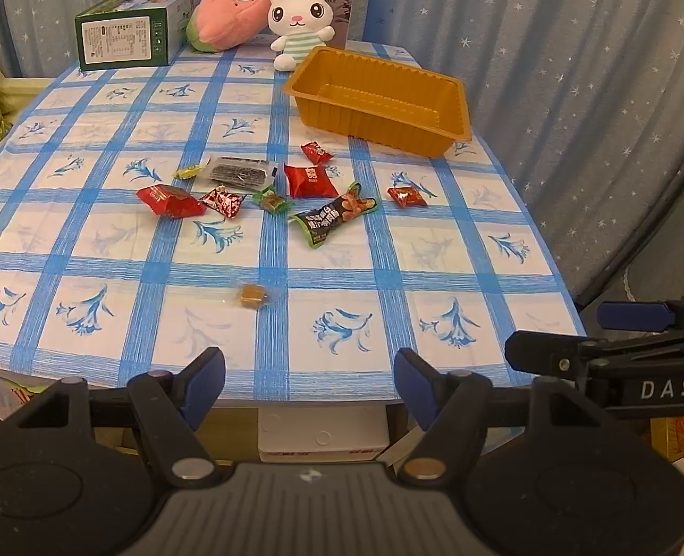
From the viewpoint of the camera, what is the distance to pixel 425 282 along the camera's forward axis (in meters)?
0.41

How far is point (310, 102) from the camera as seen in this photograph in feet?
1.70

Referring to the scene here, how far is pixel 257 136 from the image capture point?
535 mm

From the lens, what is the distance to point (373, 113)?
503 mm

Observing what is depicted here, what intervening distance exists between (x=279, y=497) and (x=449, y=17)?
1.05 metres

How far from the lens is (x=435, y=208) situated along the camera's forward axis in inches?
19.53

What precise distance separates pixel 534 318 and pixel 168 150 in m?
0.51

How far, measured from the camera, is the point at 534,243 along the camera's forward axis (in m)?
0.49

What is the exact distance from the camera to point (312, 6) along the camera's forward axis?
1.987 ft

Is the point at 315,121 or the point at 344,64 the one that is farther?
the point at 344,64

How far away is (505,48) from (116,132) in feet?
2.96

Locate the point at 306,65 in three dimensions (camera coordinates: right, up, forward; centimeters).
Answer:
(-5.2, 33.9, 56.8)

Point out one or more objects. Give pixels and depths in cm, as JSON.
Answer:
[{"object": "red candy", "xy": [170, 200], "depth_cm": 38.3}, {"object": "red packet", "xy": [308, 179], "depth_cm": 45.0}, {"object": "white bunny plush", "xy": [302, 23], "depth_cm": 62.0}, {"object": "brown candy", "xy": [251, 293], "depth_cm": 35.8}, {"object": "empty orange tray", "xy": [381, 98], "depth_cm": 66.2}, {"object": "green-edged packet", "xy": [334, 213], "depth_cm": 42.8}]

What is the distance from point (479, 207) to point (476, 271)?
121 millimetres

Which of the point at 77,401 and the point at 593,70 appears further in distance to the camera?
the point at 593,70

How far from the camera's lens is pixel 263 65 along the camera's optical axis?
698 mm

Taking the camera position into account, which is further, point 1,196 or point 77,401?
point 1,196

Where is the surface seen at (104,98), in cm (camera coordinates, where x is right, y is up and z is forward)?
(-41.1, 31.1, 55.0)
